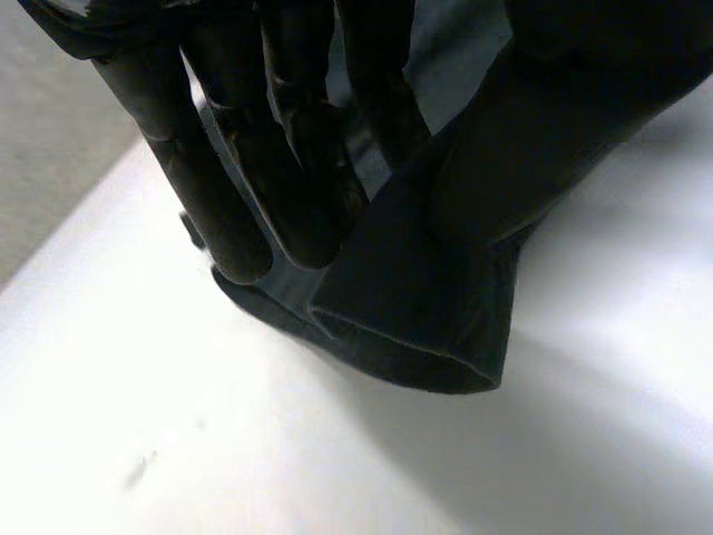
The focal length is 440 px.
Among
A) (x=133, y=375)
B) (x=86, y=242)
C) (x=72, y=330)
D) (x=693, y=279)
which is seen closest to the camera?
(x=693, y=279)

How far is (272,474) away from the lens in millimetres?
218

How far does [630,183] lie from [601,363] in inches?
3.60

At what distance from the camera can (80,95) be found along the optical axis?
2.156 feet

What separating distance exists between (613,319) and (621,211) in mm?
56

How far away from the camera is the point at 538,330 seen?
19.1cm

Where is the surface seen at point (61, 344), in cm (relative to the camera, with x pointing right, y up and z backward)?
(-28.8, -7.2, -42.3)

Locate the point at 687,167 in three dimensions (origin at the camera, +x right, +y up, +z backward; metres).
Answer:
(0.150, 0.047, -0.197)

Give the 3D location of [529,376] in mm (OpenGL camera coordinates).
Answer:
(72, -44, -182)

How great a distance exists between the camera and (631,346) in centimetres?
17.0

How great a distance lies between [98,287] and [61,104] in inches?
14.63

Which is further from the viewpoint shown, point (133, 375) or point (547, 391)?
point (133, 375)

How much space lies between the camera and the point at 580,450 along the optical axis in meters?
0.16

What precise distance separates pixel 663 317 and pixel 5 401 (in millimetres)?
539

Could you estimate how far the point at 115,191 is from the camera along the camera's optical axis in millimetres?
619

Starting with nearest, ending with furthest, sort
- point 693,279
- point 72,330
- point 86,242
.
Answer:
point 693,279 < point 72,330 < point 86,242

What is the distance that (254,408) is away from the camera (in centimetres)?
24.8

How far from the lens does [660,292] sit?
175 millimetres

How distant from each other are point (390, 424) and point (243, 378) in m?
0.11

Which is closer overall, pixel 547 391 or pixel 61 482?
pixel 547 391

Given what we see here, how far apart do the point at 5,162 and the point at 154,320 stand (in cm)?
48.0

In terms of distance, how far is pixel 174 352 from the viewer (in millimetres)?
316

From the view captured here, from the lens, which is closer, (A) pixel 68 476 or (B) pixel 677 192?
(B) pixel 677 192
